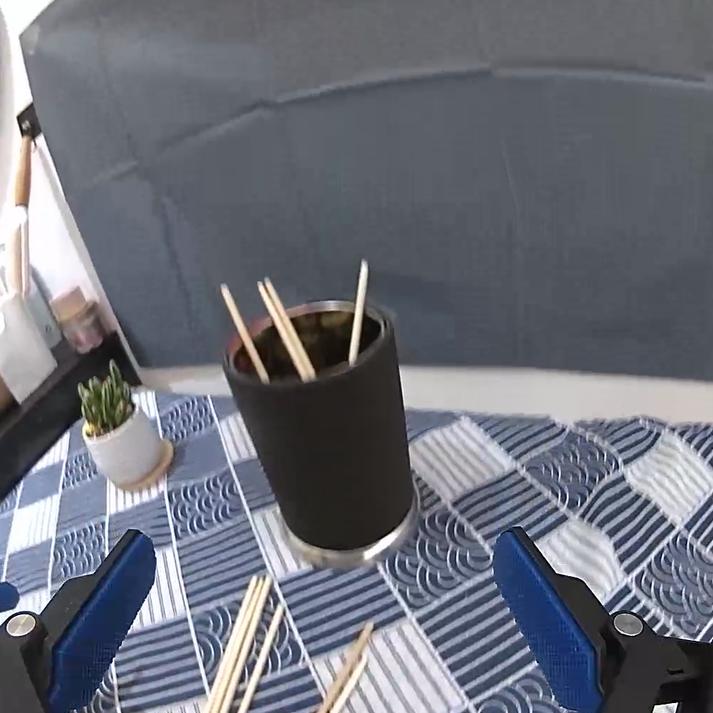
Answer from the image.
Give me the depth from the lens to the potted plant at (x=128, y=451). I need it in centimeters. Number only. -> 41
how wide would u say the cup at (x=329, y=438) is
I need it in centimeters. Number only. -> 9
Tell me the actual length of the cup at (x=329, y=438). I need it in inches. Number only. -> 8
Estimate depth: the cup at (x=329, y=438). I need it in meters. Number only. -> 0.25
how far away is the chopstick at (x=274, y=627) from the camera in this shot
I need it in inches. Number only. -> 11
